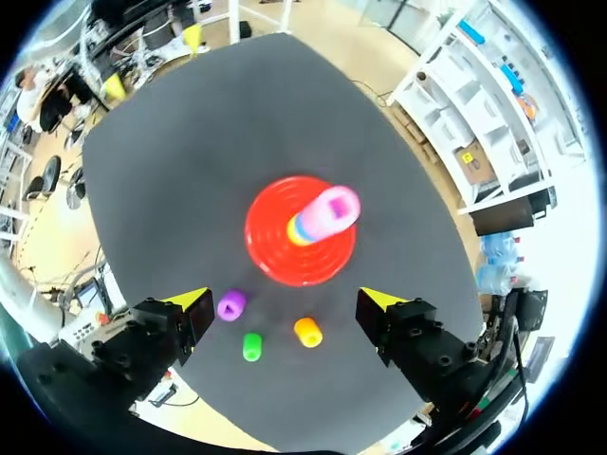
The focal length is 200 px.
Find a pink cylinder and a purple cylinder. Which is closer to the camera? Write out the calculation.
Pink cylinder: at (334, 210), depth ≈ 15.6 cm
Purple cylinder: at (230, 307), depth ≈ 24.4 cm
Depths: 15.6 < 24.4
Closer: pink cylinder
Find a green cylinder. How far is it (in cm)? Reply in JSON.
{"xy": [251, 345], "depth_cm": 24.2}
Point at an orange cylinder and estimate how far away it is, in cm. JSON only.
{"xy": [308, 332], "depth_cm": 24.7}
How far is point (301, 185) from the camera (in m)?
0.31
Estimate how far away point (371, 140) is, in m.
0.37
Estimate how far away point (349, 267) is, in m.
0.32
